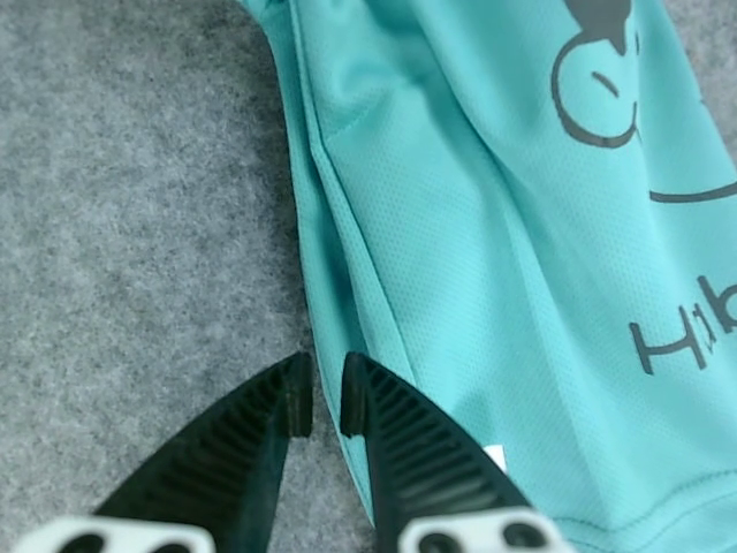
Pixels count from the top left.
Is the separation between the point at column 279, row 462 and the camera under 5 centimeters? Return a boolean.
False
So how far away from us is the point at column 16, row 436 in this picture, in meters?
~0.158 meters
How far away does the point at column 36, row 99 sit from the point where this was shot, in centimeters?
~16.1 centimeters
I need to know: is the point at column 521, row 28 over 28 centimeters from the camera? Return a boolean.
False
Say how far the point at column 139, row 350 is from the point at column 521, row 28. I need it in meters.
~0.140 meters
